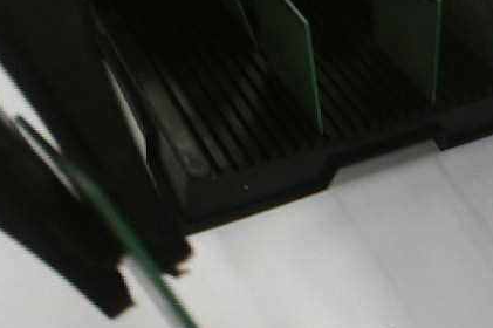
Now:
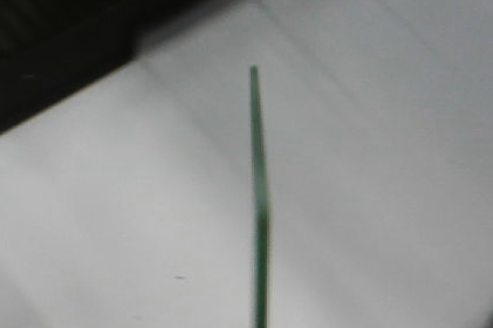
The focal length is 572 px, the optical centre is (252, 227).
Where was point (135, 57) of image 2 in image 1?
[328, 188]
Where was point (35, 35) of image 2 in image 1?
[267, 159]
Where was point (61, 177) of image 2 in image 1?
[253, 279]
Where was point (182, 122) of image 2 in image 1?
[361, 254]
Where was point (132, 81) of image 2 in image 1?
[323, 207]
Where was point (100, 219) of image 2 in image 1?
[281, 325]
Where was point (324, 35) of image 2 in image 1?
out of view
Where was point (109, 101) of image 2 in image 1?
[301, 220]
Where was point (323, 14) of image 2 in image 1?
out of view
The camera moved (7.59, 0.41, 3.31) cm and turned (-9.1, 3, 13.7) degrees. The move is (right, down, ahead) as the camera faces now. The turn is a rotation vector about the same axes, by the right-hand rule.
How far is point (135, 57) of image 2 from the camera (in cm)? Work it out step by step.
Match in image 1: (328, 188)
Lens distortion: small
With the camera's turn undone = (328, 188) rotated by (9.1, -3, -13.7) degrees = (277, 82)
Parallax in x = 277 - 135 = 142 px
Pixels from centre = 277 - 252 = 25 px
Depth = (focal length * move right - pixels from centre * move ahead) / parallax = (572 * 7.59 - 25 * 3.31) / 142 = (4341.48 - 82.75) / 142 = 4258.73 / 142 = 30.0 cm
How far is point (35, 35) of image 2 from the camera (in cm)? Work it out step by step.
Match in image 1: (267, 159)
Lens distortion: small
With the camera's turn undone = (267, 159) rotated by (9.1, -3, -13.7) degrees = (209, 67)
Parallax in x = 209 - 35 = 174 px
Pixels from centre = 209 - 252 = -43 px
Depth = (focal length * move right - pixels from centre * move ahead) / parallax = (572 * 7.59 - (-43) * 3.31) / 174 = (4341.48 - (-142.33)) / 174 = 4483.81 / 174 = 25.8 cm
